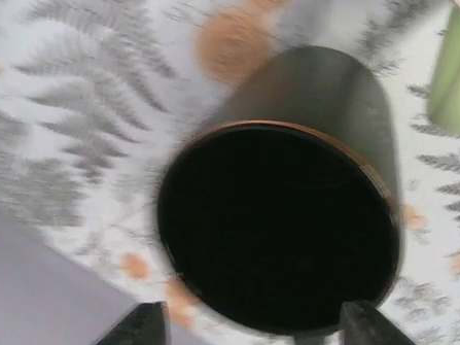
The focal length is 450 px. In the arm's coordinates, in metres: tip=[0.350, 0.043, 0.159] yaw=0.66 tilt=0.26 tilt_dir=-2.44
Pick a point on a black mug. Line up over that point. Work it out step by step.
Black mug: at (279, 228)
Spot straight below the gripper: (329, 101)
Offset right in the picture ≈ -0.014 m
Offset up in the picture ≈ -0.041 m
Picture right, in the arm's axes = (cos(yaw), sin(yaw)) = (cos(0.66), sin(0.66)) = (0.790, 0.613)
Picture up, in the arm's axes = (-sin(yaw), cos(yaw)) = (-0.613, 0.790)
Move = offset right × picture right + offset up × picture up = -0.014 × (0.790, 0.613) + (-0.041) × (-0.613, 0.790) = (0.014, -0.041) m
Goal = tip + move = (0.350, 0.043) + (0.014, -0.041) = (0.364, 0.002) m
Distance to move = √(0.014² + (-0.041)²) = 0.043 m
Already lined up (within 0.02 m)? 0.043 ≥ 0.02, so no
